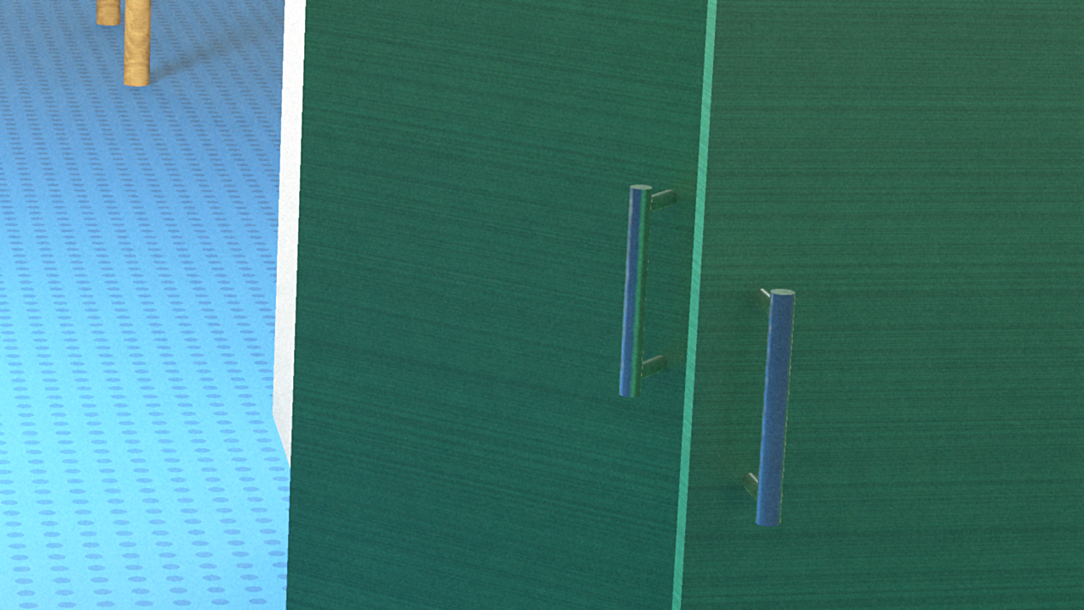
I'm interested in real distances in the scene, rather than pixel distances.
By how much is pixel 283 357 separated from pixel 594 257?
82.8 cm

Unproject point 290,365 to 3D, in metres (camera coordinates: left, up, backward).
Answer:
(0.178, -0.043, -2.582)

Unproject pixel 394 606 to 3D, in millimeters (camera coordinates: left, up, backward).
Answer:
(79, -161, -1945)

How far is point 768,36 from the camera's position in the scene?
62.41 inches

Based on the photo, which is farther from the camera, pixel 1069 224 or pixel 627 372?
pixel 627 372

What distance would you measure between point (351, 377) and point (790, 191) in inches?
15.69

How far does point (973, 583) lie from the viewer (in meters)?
1.672

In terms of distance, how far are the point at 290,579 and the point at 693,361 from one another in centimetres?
43.1

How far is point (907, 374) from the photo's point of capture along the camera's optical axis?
64.54 inches

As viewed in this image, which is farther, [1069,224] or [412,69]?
[412,69]

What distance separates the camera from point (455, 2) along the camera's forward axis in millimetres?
1854

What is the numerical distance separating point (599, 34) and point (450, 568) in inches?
11.95

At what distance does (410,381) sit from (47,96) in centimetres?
202.3

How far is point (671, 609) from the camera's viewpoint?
185.3 centimetres

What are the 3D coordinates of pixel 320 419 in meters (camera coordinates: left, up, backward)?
(0.118, -0.061, -1.948)

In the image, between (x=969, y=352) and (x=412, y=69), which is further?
(x=412, y=69)

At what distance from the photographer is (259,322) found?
297.7 cm

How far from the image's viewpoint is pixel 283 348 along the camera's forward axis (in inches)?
103.81

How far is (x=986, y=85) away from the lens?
1613 millimetres

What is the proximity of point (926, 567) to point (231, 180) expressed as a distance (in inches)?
75.33

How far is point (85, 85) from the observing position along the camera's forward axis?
3.931m
